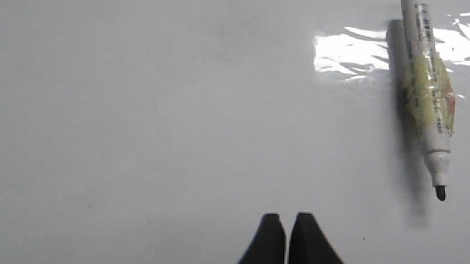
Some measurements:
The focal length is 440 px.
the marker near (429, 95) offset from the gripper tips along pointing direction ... 13.7 centimeters
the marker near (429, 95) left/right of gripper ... Right
